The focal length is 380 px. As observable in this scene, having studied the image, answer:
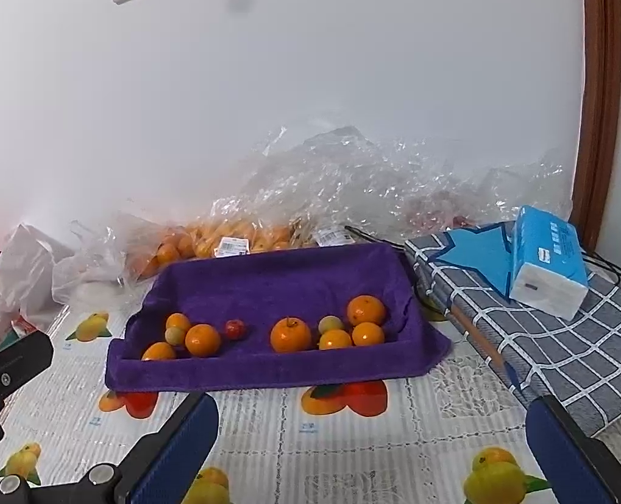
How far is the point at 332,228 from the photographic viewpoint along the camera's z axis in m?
0.561

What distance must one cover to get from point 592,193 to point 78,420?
880 mm

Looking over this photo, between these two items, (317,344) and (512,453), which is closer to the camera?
(512,453)

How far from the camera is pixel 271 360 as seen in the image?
1.151 ft

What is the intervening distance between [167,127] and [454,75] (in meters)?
0.494

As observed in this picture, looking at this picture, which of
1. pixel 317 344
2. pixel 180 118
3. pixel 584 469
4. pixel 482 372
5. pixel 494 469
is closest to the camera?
pixel 584 469

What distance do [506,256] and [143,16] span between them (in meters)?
0.704

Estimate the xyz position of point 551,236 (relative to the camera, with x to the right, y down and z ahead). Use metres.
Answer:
(0.292, -0.026, 0.394)

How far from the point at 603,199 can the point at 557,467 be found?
0.691 m

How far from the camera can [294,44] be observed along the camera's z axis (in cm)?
53.9

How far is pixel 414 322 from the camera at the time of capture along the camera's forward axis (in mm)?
368

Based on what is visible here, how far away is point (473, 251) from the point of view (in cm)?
45.7

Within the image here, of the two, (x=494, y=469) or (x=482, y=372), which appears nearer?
(x=494, y=469)

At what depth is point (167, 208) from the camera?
0.678m

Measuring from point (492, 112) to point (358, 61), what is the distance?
0.795 feet

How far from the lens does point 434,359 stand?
0.358 m

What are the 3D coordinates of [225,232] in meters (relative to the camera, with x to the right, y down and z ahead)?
(-0.140, -0.034, 0.611)

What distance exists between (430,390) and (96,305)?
0.512 m

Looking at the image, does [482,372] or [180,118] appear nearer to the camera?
[482,372]

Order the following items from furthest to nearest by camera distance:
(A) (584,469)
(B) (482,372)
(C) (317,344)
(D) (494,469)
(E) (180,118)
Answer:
(E) (180,118) → (C) (317,344) → (B) (482,372) → (D) (494,469) → (A) (584,469)

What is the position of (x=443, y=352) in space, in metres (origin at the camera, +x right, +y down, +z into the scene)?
(0.137, 0.104, 0.362)

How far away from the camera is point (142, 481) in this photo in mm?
67

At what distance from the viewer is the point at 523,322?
1.126 ft
